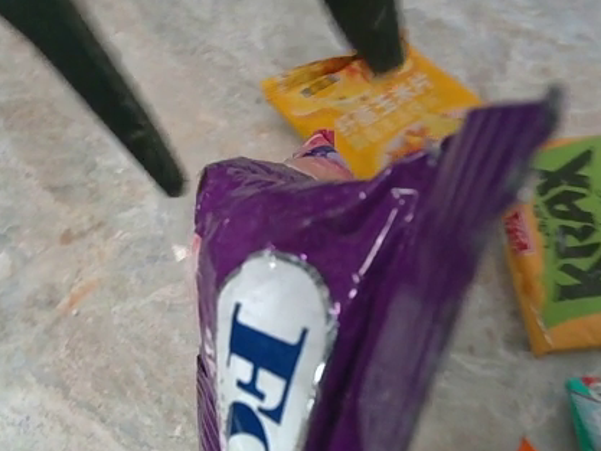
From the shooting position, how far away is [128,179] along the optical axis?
38.0cm

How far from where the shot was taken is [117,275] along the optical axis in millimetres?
339

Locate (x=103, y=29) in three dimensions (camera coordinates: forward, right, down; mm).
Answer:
(459, -160, -159)

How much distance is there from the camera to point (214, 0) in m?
0.495

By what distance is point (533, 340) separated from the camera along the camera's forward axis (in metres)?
0.340

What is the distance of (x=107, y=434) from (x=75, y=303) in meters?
0.082

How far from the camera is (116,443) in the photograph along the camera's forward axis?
28.5 centimetres

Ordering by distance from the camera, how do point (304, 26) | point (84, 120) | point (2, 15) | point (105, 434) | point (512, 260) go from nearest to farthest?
point (2, 15)
point (105, 434)
point (512, 260)
point (84, 120)
point (304, 26)

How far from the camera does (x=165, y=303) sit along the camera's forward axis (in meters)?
0.334

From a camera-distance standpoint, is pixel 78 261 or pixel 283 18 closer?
pixel 78 261

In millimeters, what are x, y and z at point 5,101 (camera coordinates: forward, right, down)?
(404, -216, -91)

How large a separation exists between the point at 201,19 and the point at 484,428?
378 millimetres

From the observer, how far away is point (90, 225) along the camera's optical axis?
0.357 m

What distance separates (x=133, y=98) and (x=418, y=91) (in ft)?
1.201

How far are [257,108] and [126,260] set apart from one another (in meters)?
0.158

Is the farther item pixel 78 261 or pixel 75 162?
pixel 75 162

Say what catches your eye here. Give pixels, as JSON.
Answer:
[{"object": "purple packet", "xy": [363, 389]}]

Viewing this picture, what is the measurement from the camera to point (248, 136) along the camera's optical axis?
41.6 centimetres
